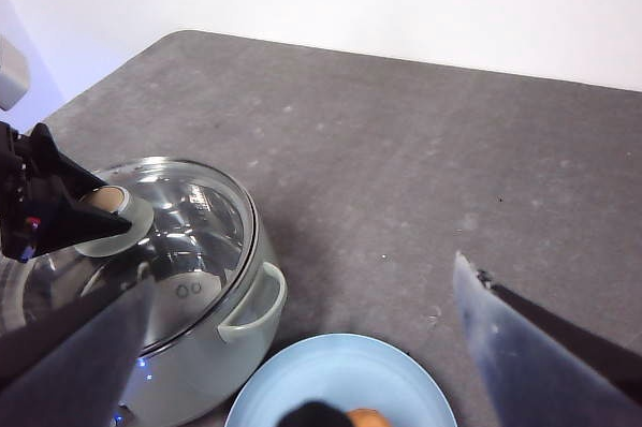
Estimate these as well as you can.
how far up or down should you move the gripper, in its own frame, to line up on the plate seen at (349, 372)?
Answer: 263mm down relative to the gripper axis.
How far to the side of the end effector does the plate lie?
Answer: About 41mm right, I think.
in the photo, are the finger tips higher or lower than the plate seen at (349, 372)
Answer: The finger tips are higher in the photo.
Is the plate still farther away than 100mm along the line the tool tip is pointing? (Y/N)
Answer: Y
